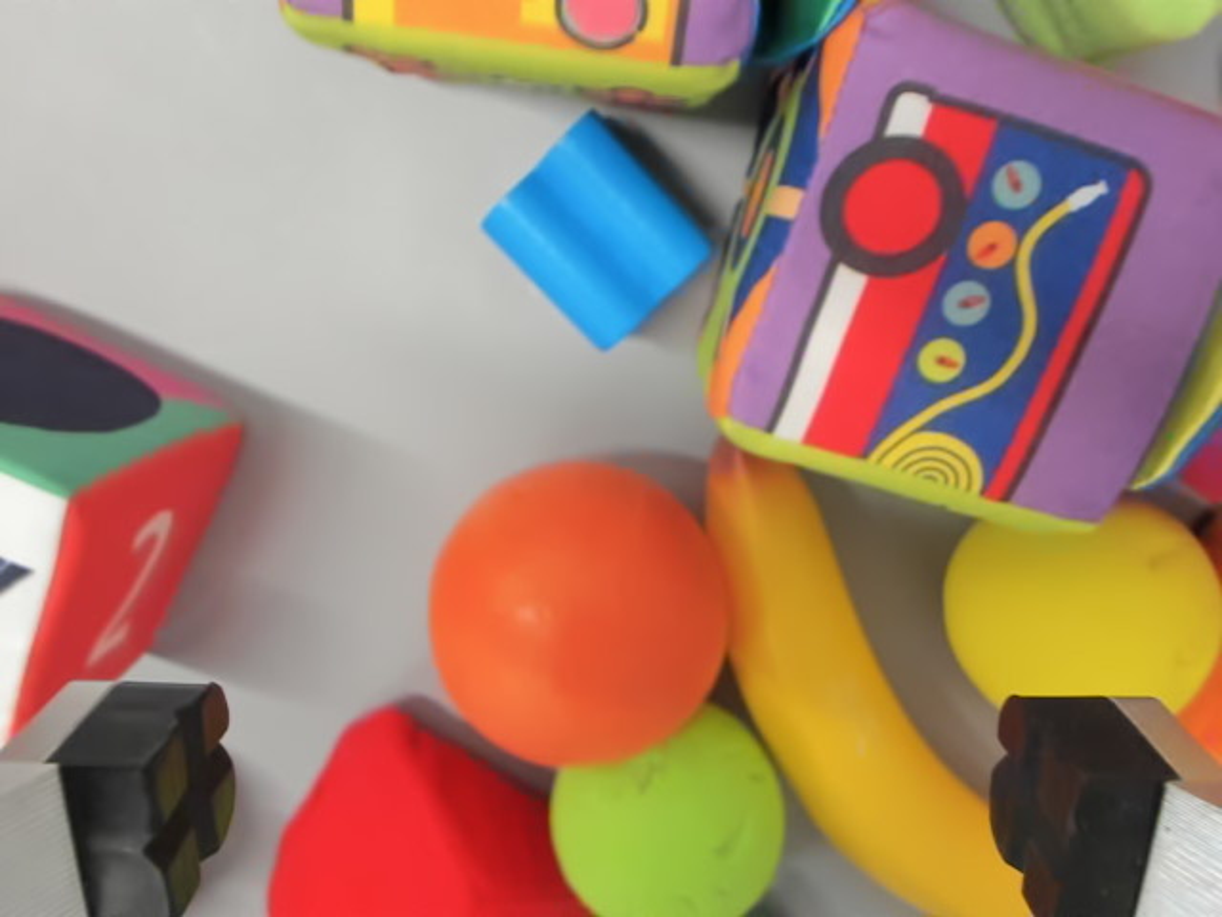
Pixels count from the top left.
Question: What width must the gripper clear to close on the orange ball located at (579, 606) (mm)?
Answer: Looks like 68 mm.

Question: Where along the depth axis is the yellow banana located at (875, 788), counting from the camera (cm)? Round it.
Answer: That's 25 cm.

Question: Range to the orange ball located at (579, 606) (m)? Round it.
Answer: Maybe 0.20 m.

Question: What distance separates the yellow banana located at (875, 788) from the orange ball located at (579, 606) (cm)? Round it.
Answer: Around 10 cm, point to point.

